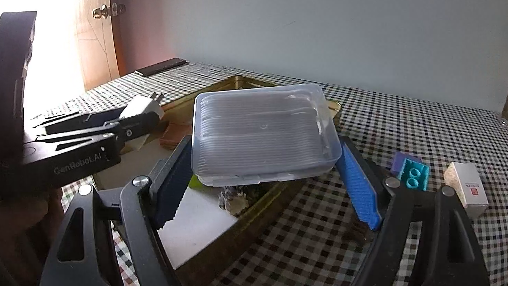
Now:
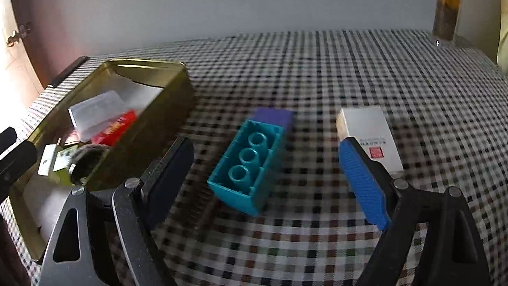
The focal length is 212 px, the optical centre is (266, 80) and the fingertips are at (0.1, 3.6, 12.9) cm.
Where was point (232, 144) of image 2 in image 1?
[400, 173]
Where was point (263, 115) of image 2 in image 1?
[409, 158]
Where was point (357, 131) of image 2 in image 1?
[463, 177]
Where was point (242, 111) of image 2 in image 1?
[377, 154]
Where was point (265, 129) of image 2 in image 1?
[418, 167]
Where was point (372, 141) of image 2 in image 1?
[472, 184]
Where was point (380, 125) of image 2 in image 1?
[475, 175]
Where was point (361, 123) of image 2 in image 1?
[465, 172]
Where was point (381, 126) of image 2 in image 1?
[476, 176]
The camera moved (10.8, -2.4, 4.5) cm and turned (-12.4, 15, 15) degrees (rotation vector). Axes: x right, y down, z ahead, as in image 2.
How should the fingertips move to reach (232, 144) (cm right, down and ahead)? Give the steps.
Match in image 1: (400, 173)
Lens distortion: too large to triangulate
Estimated depth ≈ 13.4 cm
Right of the camera ≈ -2.2 cm
Down from the camera ≈ 4.2 cm
Offset = (right, down, depth) − fingertips = (-2.2, 4.2, 13.4) − (0.1, 3.6, 12.9) = (-2.3, 0.6, 0.5) cm
Between the fingers? maybe
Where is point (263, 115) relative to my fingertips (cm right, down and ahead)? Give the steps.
Match in image 1: (409, 158)
Lens distortion: too large to triangulate
Estimated depth ≈ 18.2 cm
Right of the camera = (x − centre x) × depth / focal length = (263 − 266) × 18.2 / 212 = -0.3 cm
Down from the camera = (y − centre y) × depth / focal length = (115 − 80) × 18.2 / 212 = 3.0 cm
Offset = (right, down, depth) − fingertips = (-0.3, 3.0, 18.2) − (0.1, 3.6, 12.9) = (-0.4, -0.6, 5.3) cm
Between the fingers? no
